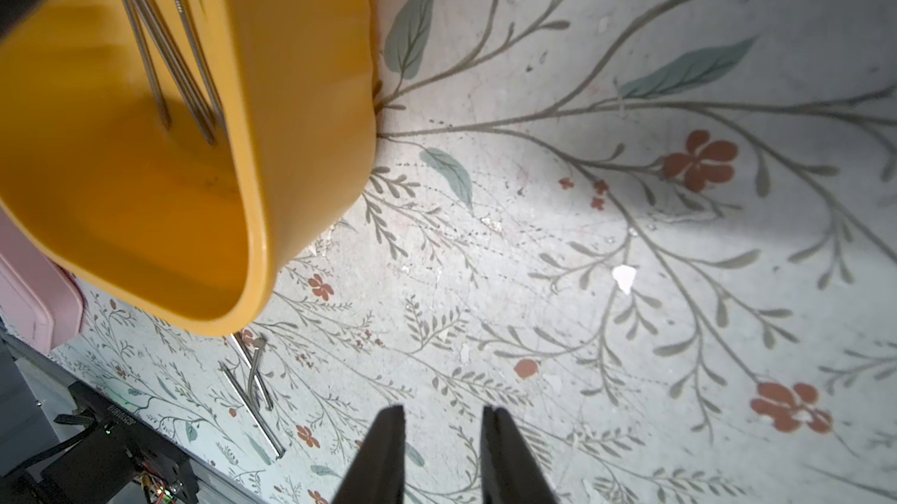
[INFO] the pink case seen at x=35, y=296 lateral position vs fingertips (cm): left: 33.4
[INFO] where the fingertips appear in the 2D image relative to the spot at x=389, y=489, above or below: above
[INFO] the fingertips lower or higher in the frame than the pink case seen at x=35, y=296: lower
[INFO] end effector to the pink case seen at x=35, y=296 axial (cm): 18.8
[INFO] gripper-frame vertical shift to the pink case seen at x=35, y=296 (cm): down: 11.9
